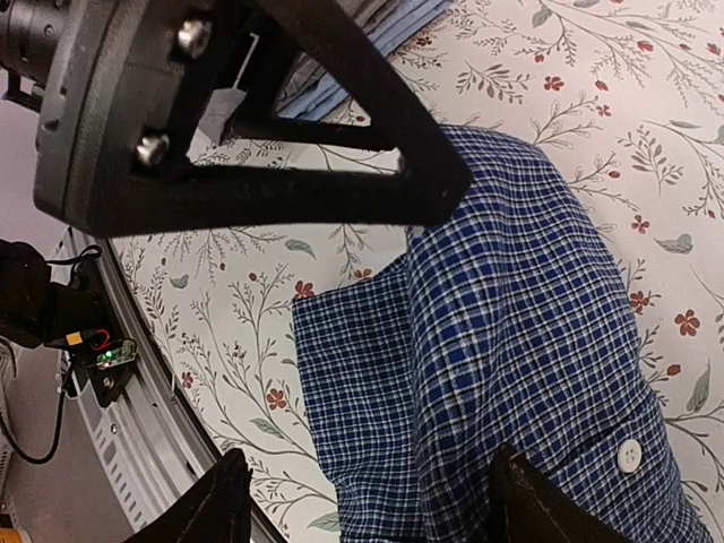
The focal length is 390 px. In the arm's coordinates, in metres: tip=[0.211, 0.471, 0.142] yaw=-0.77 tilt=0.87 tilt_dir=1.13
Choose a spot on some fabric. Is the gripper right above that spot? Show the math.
Fabric: at (546, 316)
Spot straight below the gripper: (450, 434)
Gap right in the picture ≈ 0.054 m
Gap up in the picture ≈ 0.045 m
Picture right, in the arm's axes = (cos(yaw), sin(yaw)) = (cos(-0.77), sin(-0.77)) = (0.718, -0.696)
Picture up, in the arm's axes = (-sin(yaw), cos(yaw)) = (0.696, 0.718)
Move = gap right × picture right + gap up × picture up = 0.054 × (0.718, -0.696) + 0.045 × (0.696, 0.718) = (0.070, -0.005) m
Target = tip + move = (0.211, 0.471) + (0.070, -0.005) = (0.281, 0.466) m
Distance to move = √(0.070² + (-0.005)²) = 0.070 m
Lined up (within 0.02 m)? 0.070 ≥ 0.02, so no
